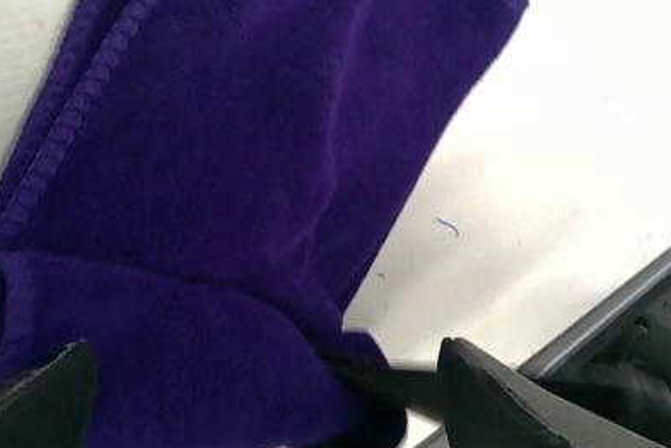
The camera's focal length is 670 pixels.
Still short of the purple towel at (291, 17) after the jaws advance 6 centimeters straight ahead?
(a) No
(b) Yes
(b)
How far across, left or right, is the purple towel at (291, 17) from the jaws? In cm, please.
Right: 0.5 centimeters
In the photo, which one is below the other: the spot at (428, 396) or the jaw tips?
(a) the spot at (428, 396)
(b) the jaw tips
(a)
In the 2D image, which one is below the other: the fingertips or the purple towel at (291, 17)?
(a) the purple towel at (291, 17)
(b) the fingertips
(b)
